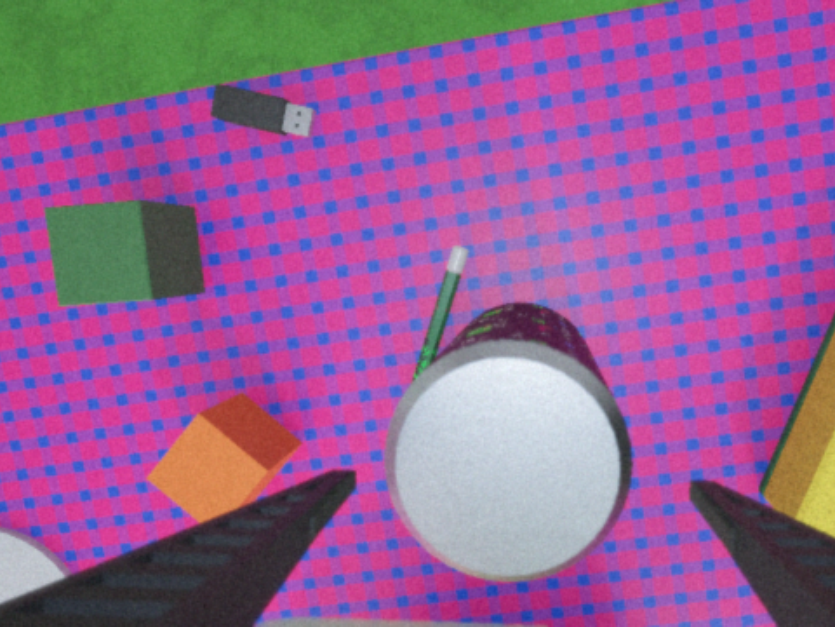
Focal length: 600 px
[request] Are the gripper and the block at (223,458) aligned to within 2 inches?
[reply] No
[request] Is the USB stick positioned less than 20 inches from the arm's fingertips?
[reply] Yes
[request] Measure the sideways offset of the can from the jaws.
[reply] 0.1 inches left
[request] Does the extended centerline of the gripper come within 1 inch of the pencil?
[reply] No
[request] How much more forward travel do the fingers need to be level with the block at (124,251)?
[reply] 3.5 inches
[request] do i go right to grab the block at (124,251)?
[reply] No
[request] Which way is point (794,206), left or right of the gripper jaws?
[reply] Right
[request] How much should the end effector move right or left, up or down, and forward or back to get to point (526,230)?
[reply] 0.0 inches right; 2.9 inches up; 4.9 inches forward
